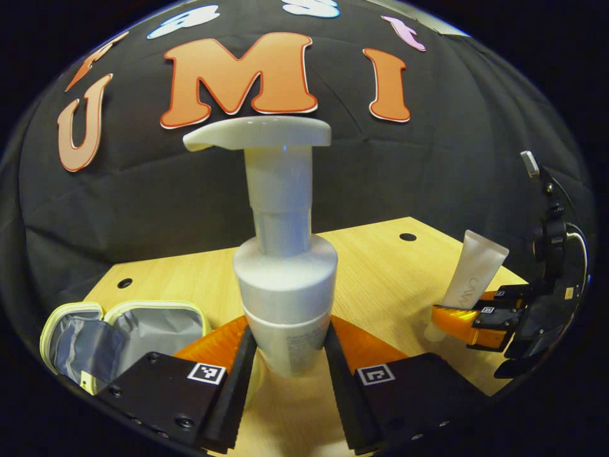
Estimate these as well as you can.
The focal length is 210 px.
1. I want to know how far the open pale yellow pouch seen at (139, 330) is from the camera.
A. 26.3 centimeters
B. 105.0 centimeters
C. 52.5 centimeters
A
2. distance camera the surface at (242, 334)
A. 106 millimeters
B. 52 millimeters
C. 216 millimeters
A
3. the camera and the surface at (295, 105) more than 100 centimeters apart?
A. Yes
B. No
B
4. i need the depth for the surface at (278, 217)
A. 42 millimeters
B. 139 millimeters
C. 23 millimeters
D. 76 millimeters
D
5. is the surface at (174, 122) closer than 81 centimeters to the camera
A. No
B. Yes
B
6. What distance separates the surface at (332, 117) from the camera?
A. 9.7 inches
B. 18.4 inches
B
